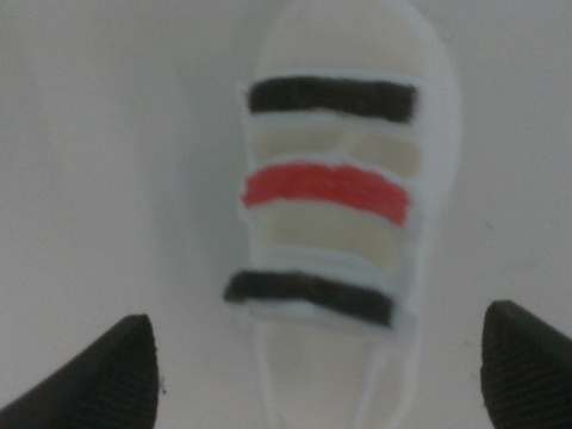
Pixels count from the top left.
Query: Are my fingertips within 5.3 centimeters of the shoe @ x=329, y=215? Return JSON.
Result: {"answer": true}
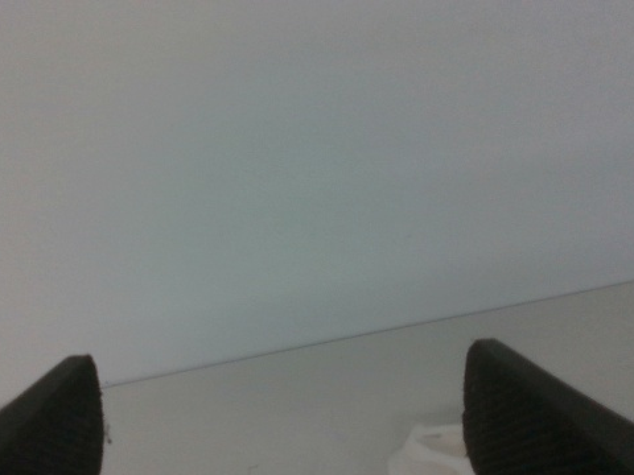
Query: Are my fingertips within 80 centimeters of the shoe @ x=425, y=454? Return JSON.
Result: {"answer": true}
